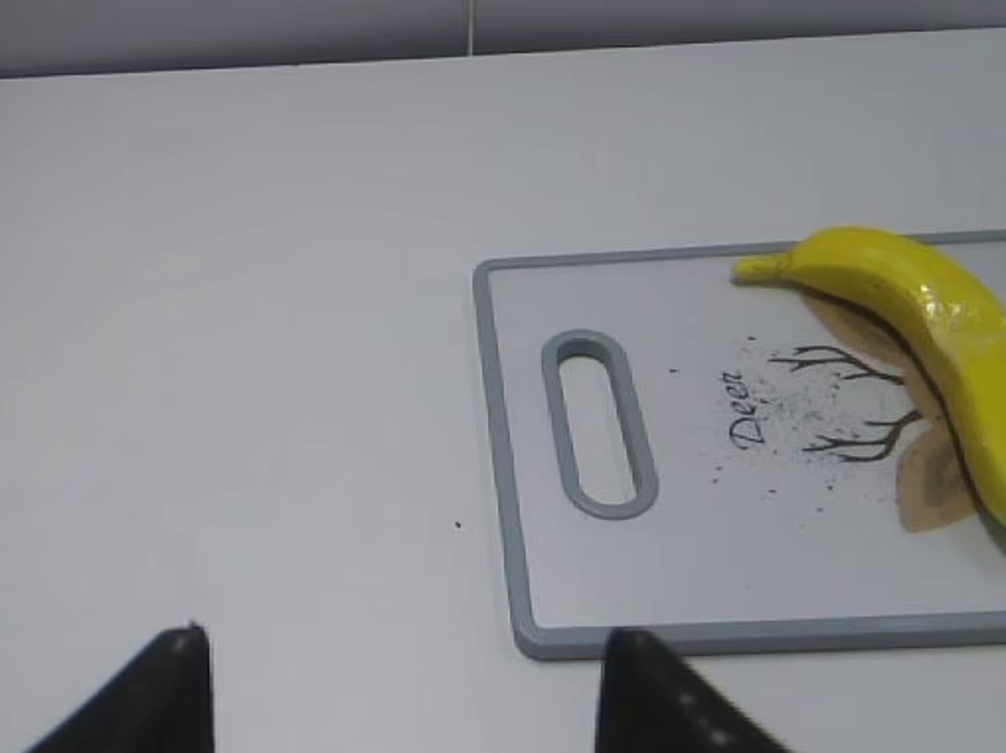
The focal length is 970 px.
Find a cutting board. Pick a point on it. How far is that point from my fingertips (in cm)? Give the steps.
Where the fingertips would meet: at (404, 707), depth: about 12.0 cm
Cutting board: at (748, 485), depth: about 40.5 cm
Forward = object depth - fingertip depth = 40.5 - 12.0 = 28.5 cm
Right of the fingertips: about 14.8 cm
Down from the fingertips: about -1.6 cm
Total distance = sqrt(forward^2 + right^2 + down^2) = sqrt(28.5^2 + 14.8^2 + (-1.6)^2) = 32.2 cm
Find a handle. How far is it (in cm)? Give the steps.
Pixel: (572, 344)
Opposite edges: (554, 435), (640, 414)
Size in the image = sqrt((640 - 554)^2 + (435 - 414)^2) = 89 px
Real size: about 4.0 cm
Distance = focal length * real size / size in the image = 970 * 4.0 / 89 = 43.6 cm
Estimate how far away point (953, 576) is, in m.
0.374
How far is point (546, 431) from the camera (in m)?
0.430
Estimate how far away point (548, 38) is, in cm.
65.8
